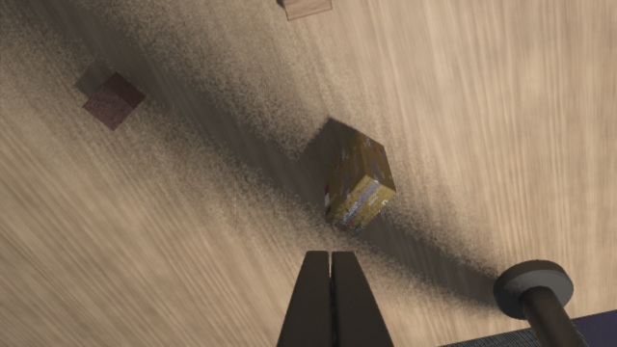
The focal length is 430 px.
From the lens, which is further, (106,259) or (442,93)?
(106,259)

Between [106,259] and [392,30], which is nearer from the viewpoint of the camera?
[392,30]

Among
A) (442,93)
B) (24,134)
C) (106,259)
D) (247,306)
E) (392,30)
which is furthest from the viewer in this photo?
(247,306)

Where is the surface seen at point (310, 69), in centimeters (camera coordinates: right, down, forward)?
(0.2, -9.6, 39.5)

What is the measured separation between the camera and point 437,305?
56.1cm

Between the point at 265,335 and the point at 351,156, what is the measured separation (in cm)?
32.9

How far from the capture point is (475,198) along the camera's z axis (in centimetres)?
46.9

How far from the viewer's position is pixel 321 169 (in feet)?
1.484

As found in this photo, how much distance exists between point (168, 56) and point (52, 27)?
102 mm

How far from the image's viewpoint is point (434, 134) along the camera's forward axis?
1.406 ft

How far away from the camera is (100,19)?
14.72 inches

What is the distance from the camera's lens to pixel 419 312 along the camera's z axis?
0.570 m

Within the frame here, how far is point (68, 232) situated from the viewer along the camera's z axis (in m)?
0.505

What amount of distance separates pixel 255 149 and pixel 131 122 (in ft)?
0.415

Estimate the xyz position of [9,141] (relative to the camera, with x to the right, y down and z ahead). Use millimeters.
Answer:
(-309, -33, 440)

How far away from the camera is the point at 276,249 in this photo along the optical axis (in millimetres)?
513

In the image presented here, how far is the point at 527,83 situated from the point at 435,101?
3.36 inches
